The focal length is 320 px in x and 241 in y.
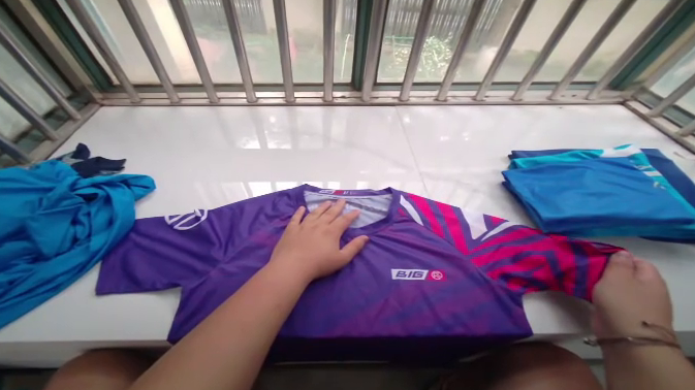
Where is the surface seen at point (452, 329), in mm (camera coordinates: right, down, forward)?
(134, 229, 455)

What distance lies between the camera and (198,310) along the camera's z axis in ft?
1.471

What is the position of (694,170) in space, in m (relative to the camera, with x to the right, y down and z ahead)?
(0.745, -0.075, 0.741)

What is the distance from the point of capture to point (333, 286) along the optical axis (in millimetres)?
487

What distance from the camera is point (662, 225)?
0.523 metres

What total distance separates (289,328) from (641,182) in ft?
2.046

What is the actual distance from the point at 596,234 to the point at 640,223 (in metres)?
0.061

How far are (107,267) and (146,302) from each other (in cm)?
10.0

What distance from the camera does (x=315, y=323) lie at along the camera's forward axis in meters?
0.448

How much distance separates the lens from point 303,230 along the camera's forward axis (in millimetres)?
501

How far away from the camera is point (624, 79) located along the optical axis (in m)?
0.892

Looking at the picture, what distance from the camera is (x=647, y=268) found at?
438 mm

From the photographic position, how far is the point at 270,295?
371 millimetres

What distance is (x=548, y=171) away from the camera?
589 mm

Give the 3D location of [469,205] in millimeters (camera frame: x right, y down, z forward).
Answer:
(220, 22, 611)
